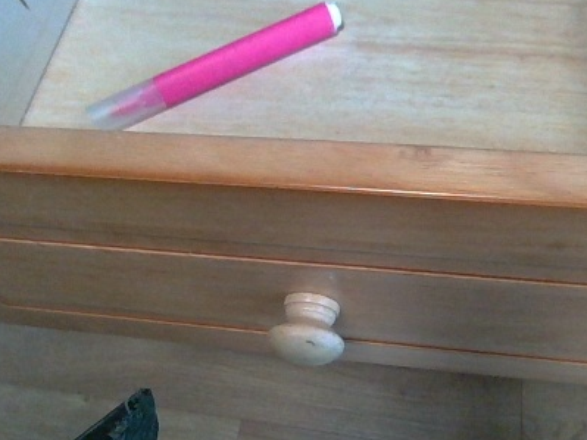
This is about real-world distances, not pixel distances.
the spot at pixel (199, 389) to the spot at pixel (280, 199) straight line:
43.4 centimeters
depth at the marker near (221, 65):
29.3 centimeters
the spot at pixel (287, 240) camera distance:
15.4 centimeters
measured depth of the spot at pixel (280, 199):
13.7 centimeters
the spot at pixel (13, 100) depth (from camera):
29.3 centimeters
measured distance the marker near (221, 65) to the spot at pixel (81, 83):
7.3 centimeters
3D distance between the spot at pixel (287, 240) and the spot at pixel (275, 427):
38.9 centimeters
